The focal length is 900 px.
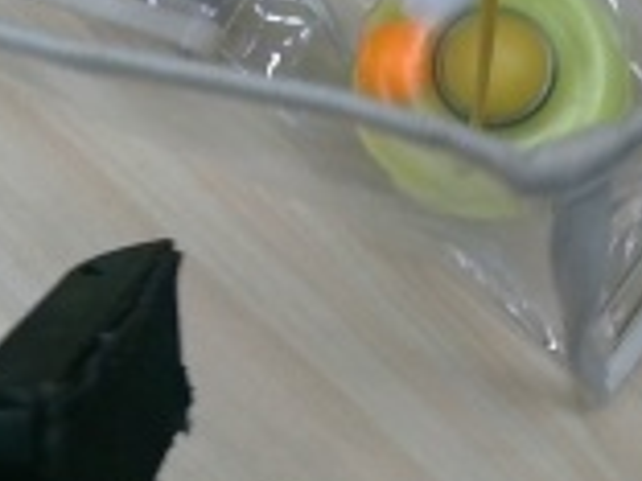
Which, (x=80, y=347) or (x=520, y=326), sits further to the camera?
(x=520, y=326)

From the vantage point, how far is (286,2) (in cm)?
32.1

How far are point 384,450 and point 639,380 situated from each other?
97 mm

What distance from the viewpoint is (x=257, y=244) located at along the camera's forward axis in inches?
12.62

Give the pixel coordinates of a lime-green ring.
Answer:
[487, 80]

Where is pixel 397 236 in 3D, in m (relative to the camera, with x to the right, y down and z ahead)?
(0.028, -0.001, 0.321)

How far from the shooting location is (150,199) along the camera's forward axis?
0.320 meters

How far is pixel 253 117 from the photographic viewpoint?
32.0 centimetres

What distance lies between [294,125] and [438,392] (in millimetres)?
109

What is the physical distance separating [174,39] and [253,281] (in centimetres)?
8.9

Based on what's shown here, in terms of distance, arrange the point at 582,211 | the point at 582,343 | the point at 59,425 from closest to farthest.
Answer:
1. the point at 59,425
2. the point at 582,211
3. the point at 582,343

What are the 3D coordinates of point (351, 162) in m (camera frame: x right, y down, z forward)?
(0.012, -0.028, 0.321)

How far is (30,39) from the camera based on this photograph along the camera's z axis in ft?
1.041

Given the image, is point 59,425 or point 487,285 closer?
point 59,425

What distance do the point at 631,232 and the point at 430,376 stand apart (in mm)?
91

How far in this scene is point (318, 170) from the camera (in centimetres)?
32.1

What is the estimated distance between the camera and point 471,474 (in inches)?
12.61

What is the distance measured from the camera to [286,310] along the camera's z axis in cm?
32.0
